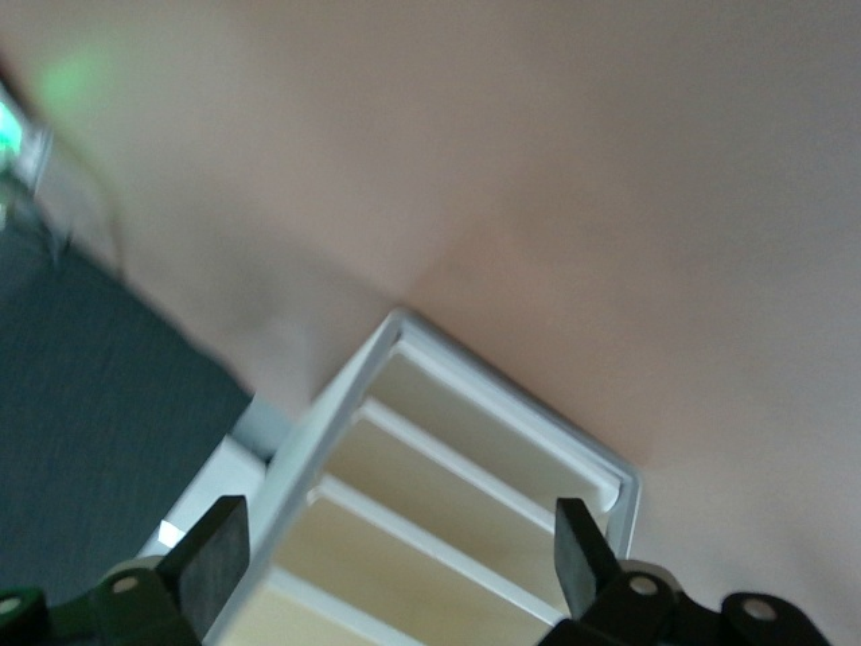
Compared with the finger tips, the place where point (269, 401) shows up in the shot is higher.
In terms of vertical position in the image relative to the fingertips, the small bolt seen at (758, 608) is further down.
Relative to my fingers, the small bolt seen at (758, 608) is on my right.
